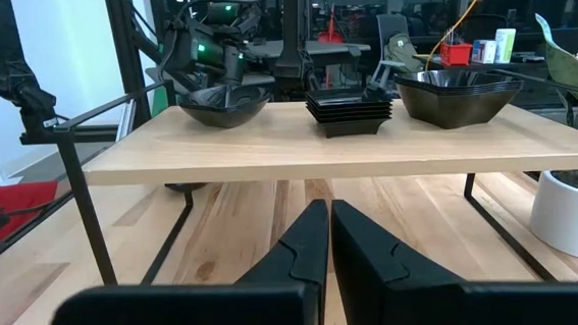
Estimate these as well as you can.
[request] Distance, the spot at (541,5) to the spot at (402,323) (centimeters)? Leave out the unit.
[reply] 450.1
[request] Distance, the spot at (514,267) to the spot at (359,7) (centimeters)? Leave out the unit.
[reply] 363.0
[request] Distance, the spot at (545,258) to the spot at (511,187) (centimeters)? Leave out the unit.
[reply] 16.1
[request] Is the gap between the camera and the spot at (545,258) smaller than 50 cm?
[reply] Yes
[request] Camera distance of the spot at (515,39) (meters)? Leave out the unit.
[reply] 3.073
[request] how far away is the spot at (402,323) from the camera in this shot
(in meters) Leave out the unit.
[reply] 0.051
